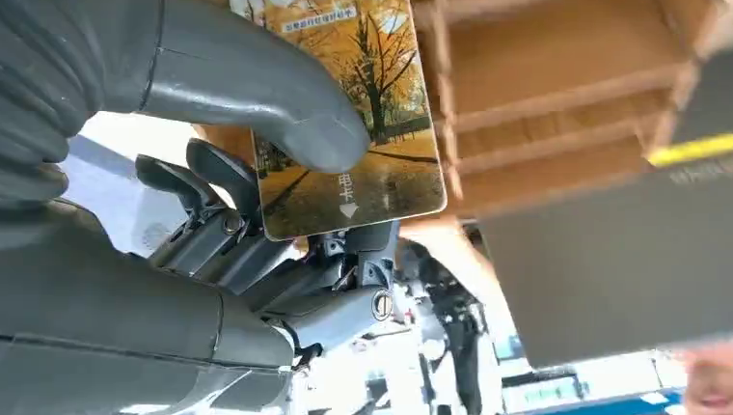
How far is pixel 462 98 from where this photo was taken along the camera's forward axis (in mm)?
187

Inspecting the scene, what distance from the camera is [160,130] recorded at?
1.156 feet

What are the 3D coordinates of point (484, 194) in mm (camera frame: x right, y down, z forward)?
(64, -7, 229)

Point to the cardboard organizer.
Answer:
[562, 88]

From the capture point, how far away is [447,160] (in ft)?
0.681

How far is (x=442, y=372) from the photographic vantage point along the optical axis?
1.844 metres

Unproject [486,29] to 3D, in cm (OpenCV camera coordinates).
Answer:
(5.6, -8.3, 19.6)

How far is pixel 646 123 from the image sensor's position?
0.650 ft

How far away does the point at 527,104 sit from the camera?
0.598ft

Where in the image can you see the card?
(397,97)

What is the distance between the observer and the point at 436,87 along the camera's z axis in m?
0.177

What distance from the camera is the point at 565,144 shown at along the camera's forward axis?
0.668 ft
